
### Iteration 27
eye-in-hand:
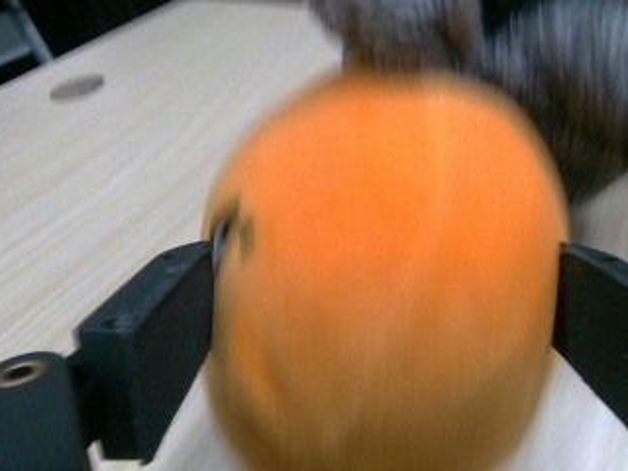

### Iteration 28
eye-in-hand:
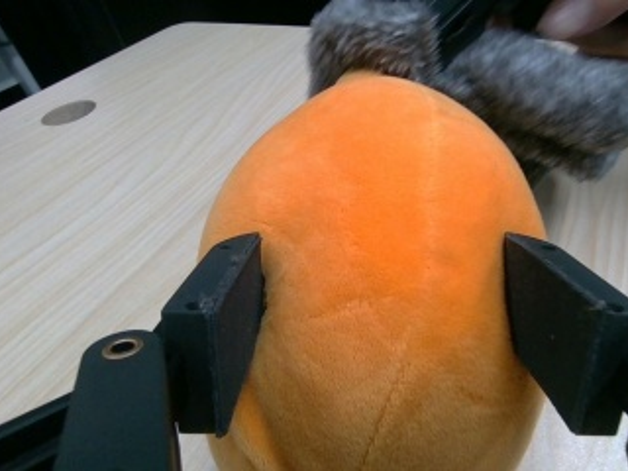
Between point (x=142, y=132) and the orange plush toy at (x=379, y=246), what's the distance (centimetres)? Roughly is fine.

About 34 centimetres.

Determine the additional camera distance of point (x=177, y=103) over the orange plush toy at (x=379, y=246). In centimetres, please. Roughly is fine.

That's about 32 centimetres.

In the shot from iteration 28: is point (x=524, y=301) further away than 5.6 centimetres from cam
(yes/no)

Yes.

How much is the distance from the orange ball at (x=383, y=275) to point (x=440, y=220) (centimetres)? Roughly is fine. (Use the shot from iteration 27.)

About 2 centimetres apart.

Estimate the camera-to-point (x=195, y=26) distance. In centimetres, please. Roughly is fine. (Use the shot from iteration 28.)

About 58 centimetres.

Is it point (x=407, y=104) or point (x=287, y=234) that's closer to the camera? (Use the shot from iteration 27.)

Point (x=287, y=234), I think.

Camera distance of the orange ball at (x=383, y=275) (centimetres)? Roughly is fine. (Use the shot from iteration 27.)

I'd estimate 9 centimetres.

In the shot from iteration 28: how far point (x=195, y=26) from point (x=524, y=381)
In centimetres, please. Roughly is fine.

I'd say 61 centimetres.

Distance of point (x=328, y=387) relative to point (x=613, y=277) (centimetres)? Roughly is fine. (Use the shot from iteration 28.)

~18 centimetres

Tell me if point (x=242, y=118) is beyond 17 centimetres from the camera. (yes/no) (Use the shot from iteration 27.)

Yes.

